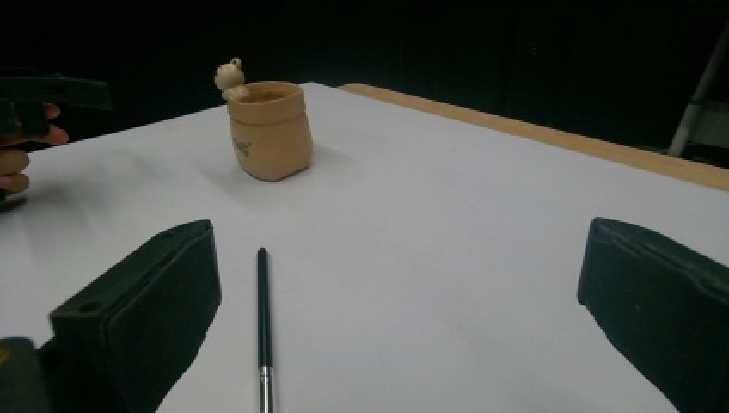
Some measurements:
**Question:** Which of the pen at pixel (263, 327) and the surface at (594, 155) is at the greater distance from the camera? Tell me briefly.
**Answer:** The surface at (594, 155) sits farther back.

**Question:** Which of the surface at (384, 293) and the surface at (674, 143) is at the greater distance from the camera? Tell me briefly.
**Answer:** The surface at (674, 143) sits farther back.

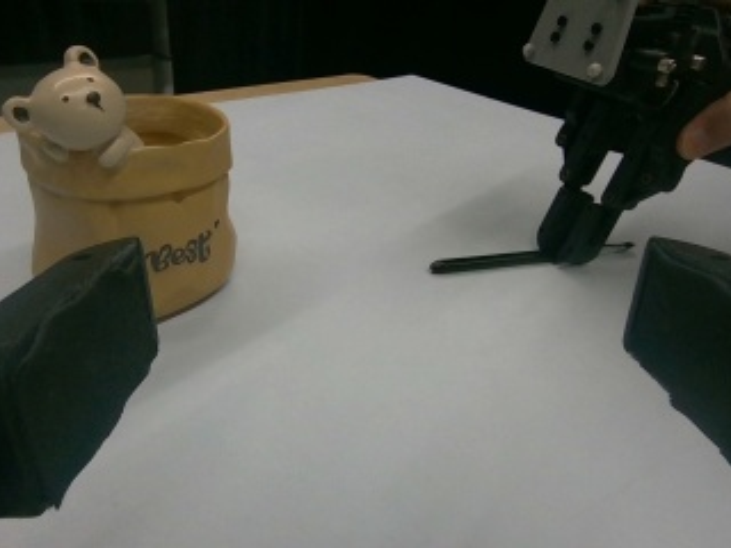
**Question:** Which of the tan ceramic pot at pixel (133, 215) and the thin black pen at pixel (494, 263) is at the greater distance from the camera? Tell me briefly.
**Answer:** The thin black pen sits farther back.

**Question:** Which of the surface at (492, 238) and the surface at (55, 55) is at the greater distance from the camera? Tell me briefly.
**Answer:** The surface at (55, 55) sits farther back.

